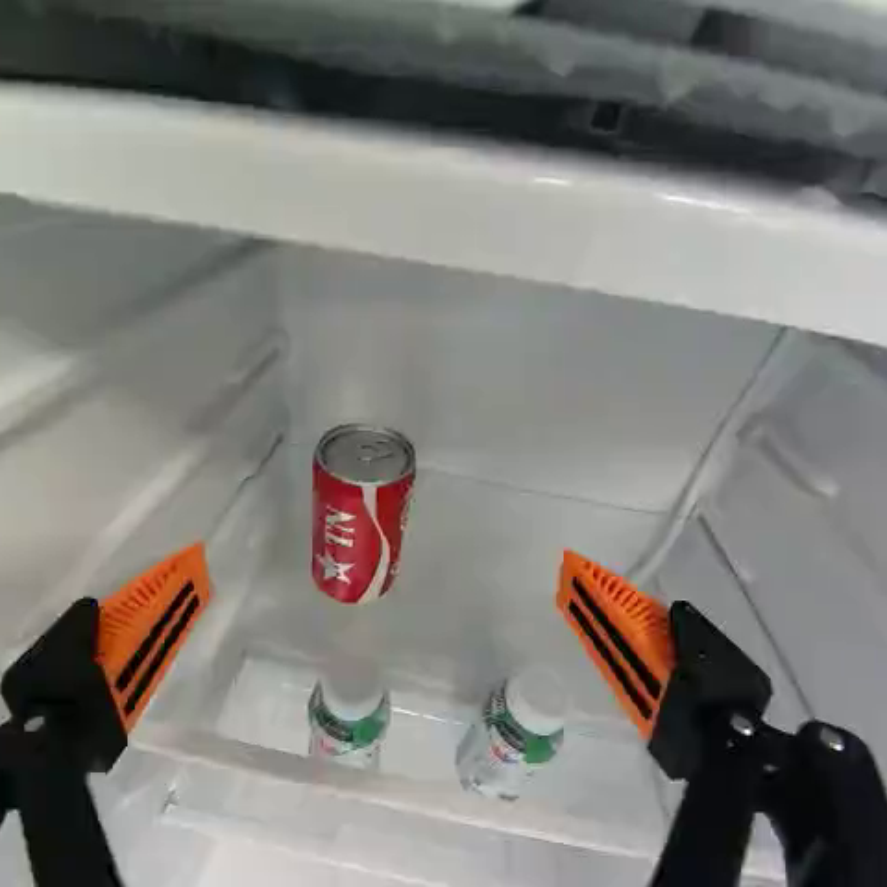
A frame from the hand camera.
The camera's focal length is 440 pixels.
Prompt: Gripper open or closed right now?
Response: The gripper is open.

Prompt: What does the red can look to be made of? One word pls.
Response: Metal

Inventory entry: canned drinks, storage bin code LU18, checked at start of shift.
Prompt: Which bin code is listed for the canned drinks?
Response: The listed bin code is LU18.

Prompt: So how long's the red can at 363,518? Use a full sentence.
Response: Judging from the image, the red can at 363,518 is about 11 centimetres long.

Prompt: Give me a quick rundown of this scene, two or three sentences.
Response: The view looks into a white compartment that resembles a fridge interior, with a red drink can standing towards the back left. Two small white-capped bottles with green on their labels are nearer the front. Orange-tipped black gripper fingers come in from the left and right edges.

